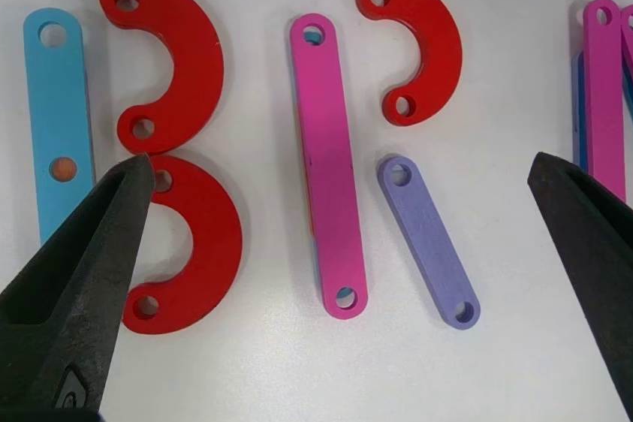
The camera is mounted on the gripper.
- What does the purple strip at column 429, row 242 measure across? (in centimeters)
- 2.0 cm.
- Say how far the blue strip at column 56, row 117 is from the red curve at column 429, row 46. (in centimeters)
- 16.1 cm.
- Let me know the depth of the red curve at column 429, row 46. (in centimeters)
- 22.3 cm.
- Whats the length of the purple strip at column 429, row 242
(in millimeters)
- 89 mm.
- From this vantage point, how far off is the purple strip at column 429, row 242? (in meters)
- 0.222 m.
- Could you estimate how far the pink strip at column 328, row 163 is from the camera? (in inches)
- 8.3 in.
